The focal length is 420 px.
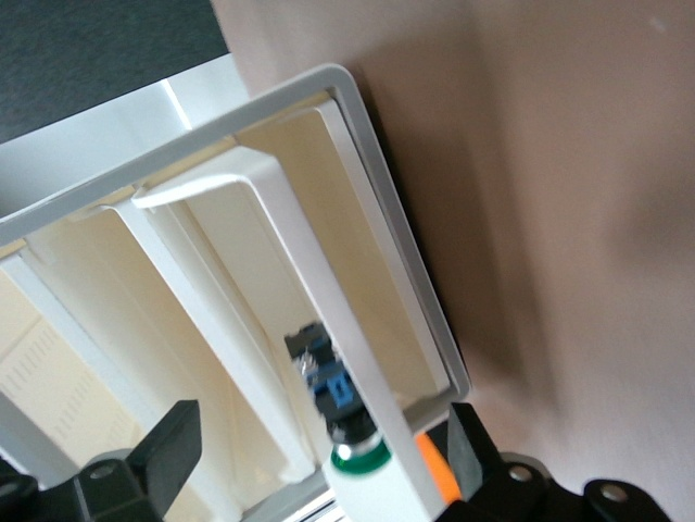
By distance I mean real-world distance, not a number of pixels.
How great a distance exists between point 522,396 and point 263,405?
0.183 m

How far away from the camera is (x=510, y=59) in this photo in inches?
5.78

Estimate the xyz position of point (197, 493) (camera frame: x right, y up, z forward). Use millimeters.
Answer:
(-114, -168, 309)

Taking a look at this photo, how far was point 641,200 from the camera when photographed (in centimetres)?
12.6

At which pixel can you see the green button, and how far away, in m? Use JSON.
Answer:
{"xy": [350, 446], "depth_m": 0.215}

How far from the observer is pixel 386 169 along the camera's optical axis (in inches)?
11.10

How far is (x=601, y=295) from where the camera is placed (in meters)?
0.161

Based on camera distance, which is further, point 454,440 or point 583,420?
point 583,420

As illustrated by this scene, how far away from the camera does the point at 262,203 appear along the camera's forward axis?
0.146 m

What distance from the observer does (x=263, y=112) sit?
0.803ft

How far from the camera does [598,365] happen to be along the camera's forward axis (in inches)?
7.21

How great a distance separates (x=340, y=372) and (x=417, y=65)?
0.512 feet

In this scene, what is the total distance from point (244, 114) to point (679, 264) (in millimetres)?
215

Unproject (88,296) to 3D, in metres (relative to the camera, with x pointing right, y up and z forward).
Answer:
(-0.176, -0.021, 0.280)

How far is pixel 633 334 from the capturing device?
155mm

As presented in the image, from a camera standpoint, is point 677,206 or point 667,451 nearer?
point 677,206

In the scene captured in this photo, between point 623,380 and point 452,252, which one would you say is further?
point 452,252

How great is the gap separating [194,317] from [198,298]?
1.3 cm
